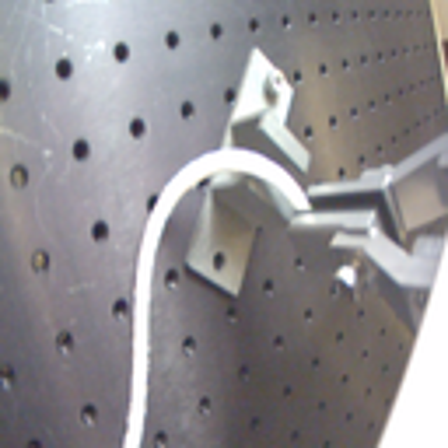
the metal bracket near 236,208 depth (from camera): 16.3 centimetres.
